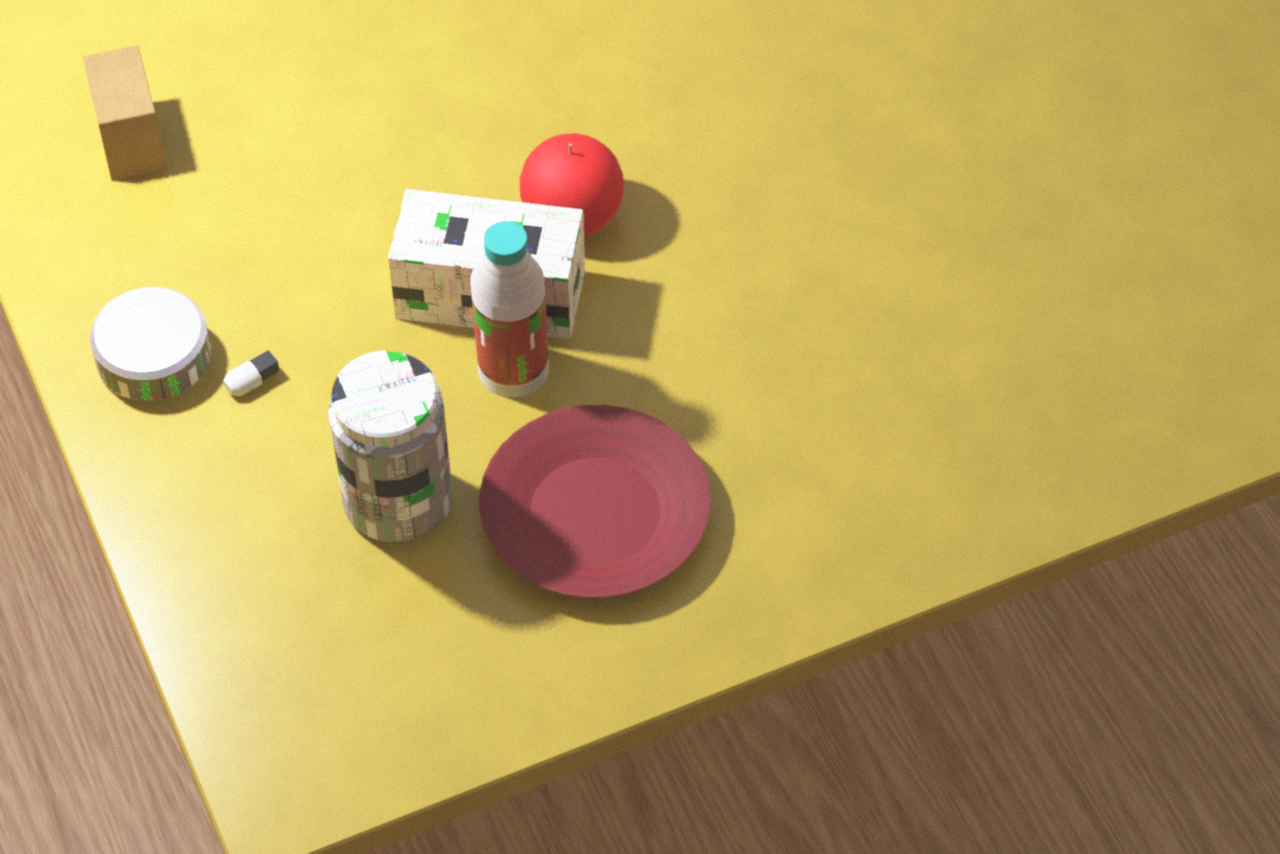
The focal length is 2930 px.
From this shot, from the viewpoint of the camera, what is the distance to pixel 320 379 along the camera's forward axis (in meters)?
2.160

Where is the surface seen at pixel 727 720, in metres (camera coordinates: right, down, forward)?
(0.083, 0.277, 2.770)

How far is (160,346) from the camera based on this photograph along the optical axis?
2134 mm

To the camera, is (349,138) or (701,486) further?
(349,138)

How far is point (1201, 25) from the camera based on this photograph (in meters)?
2.361

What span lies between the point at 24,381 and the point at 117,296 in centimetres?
87.3

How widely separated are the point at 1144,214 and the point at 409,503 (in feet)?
2.050

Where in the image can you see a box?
(456, 246)

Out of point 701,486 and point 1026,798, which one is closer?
point 701,486

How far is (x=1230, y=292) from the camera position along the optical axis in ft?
7.229

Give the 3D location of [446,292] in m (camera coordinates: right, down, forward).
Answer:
(-0.142, -0.099, 2.155)

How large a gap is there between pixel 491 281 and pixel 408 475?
0.153 metres

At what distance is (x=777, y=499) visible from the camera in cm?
209.7

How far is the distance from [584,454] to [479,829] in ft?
2.282

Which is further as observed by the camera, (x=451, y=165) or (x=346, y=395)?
(x=451, y=165)

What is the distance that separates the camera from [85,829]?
2.705 m

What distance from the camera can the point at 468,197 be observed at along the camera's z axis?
2.165 meters

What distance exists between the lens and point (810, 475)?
6.918 ft
